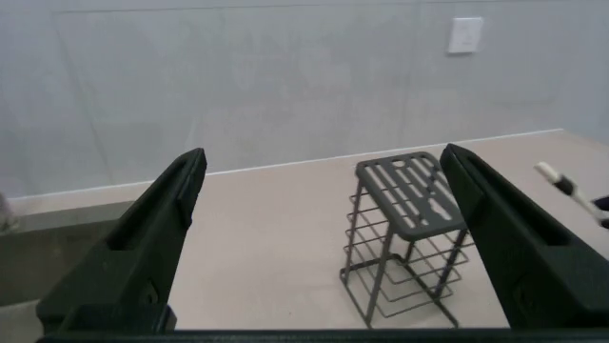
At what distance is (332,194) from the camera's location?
2.367 ft

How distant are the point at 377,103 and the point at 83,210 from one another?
74.5 cm

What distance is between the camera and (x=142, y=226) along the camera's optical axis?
89 millimetres

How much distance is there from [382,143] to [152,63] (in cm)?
62.2

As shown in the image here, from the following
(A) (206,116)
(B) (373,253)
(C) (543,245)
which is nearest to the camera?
(C) (543,245)

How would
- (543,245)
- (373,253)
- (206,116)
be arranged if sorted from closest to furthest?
(543,245) < (373,253) < (206,116)

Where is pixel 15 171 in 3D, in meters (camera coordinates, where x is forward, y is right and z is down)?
(0.666, -0.618, -0.015)

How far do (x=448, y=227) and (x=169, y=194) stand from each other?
0.999ft

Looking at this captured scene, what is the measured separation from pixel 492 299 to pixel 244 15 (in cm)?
70.2

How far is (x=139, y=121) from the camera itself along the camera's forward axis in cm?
69.2

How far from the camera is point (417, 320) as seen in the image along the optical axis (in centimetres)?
44.4

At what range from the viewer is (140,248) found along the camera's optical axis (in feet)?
0.262

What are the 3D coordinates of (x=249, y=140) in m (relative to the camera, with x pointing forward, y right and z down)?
(0.790, -0.135, -0.093)

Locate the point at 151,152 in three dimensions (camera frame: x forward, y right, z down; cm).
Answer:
(73.1, -35.6, -5.8)

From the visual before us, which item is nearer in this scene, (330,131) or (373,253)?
(373,253)

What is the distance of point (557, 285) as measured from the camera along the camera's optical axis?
0.071 m

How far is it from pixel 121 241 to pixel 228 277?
1.496 feet

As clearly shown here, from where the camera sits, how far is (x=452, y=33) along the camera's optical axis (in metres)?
0.781

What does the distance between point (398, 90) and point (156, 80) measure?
600 mm

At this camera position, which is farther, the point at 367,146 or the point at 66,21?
the point at 367,146

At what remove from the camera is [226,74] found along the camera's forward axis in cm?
70.3

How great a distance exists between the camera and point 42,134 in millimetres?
649

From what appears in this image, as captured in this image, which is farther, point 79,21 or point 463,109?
point 463,109
